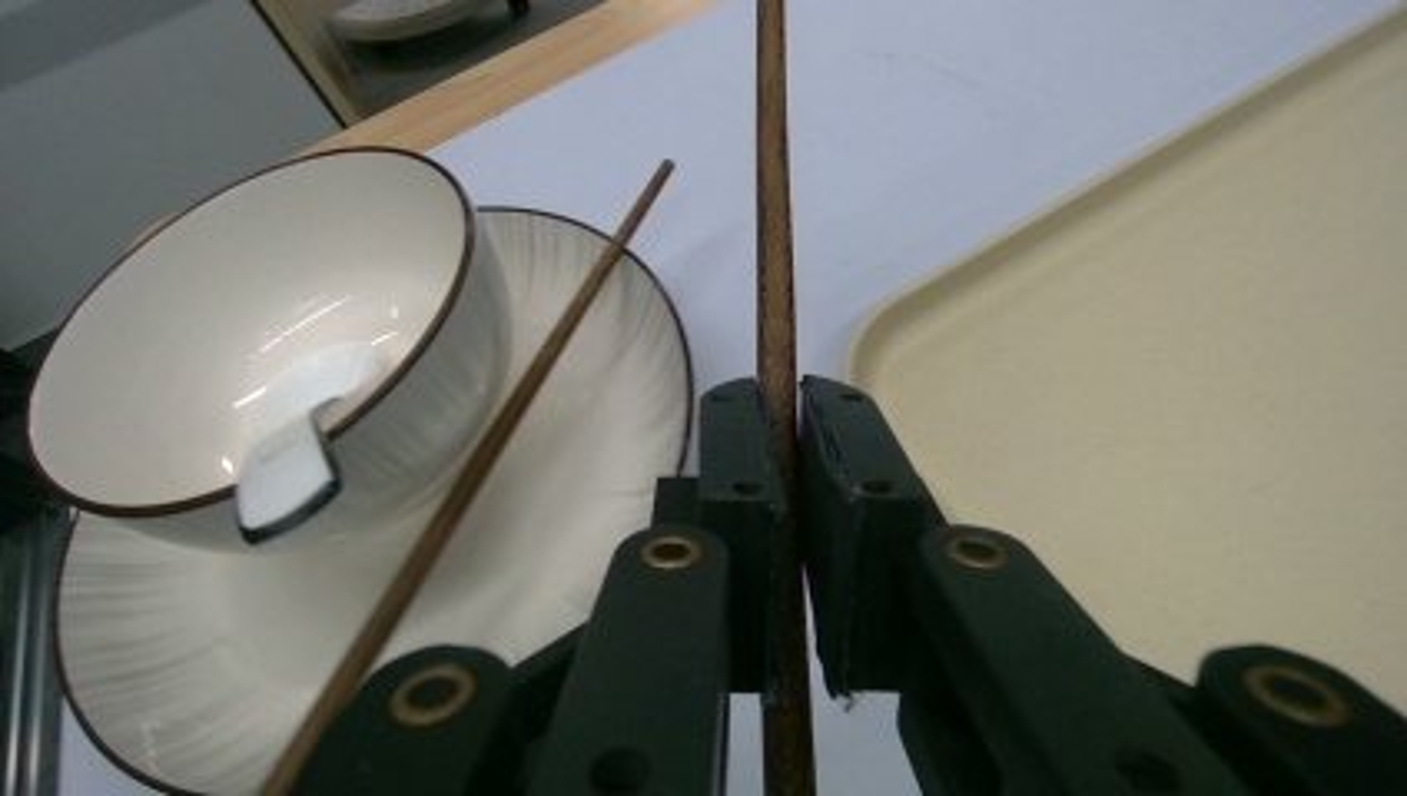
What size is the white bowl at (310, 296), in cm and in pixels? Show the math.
Actual size ≈ 10.9 cm
Opposite edges: (52, 479), (494, 258)
Size in pixels = √((494 - 52)² + (479 - 258)²) = 494 px
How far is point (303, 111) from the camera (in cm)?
118.6
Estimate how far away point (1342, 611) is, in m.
0.15
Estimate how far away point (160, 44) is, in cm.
103.7
